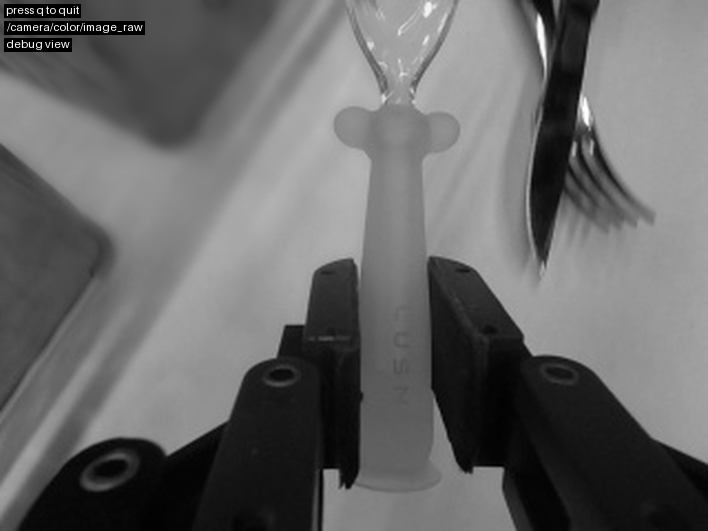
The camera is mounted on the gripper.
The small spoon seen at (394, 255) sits 0.084 m from the camera.
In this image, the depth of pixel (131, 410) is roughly 0.143 m.
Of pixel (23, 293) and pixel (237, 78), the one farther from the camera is pixel (237, 78).
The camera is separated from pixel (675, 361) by 0.154 m.
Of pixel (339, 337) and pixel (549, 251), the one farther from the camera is pixel (549, 251).
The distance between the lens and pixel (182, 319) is 0.152 m.
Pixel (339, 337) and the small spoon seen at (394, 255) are 0.019 m apart.
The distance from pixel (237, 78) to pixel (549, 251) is 0.127 m.
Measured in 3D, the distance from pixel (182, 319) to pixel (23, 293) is 0.043 m.
